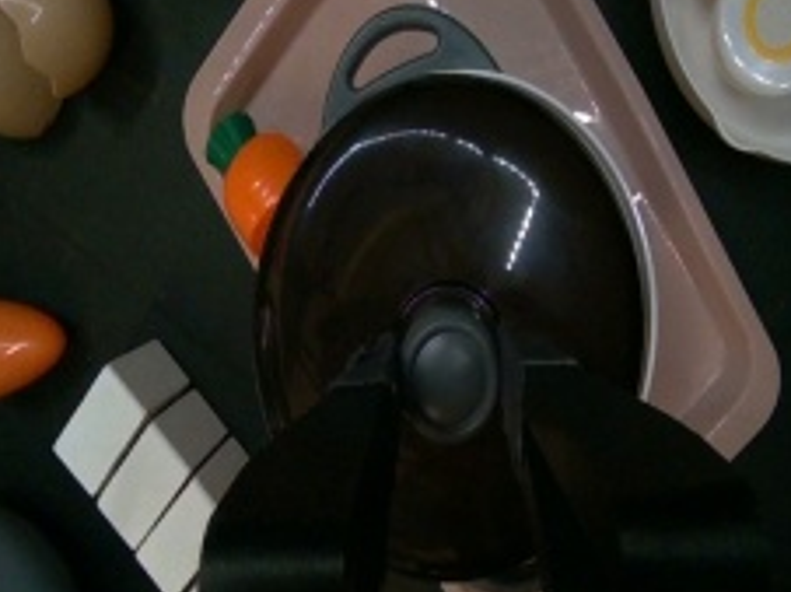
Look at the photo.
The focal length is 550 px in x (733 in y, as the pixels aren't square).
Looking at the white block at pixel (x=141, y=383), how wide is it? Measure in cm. 2.4
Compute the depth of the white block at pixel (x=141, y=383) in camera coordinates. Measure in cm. 22.7
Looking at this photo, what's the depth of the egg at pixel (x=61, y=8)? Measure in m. 0.217
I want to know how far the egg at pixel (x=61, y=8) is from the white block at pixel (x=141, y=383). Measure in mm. 117
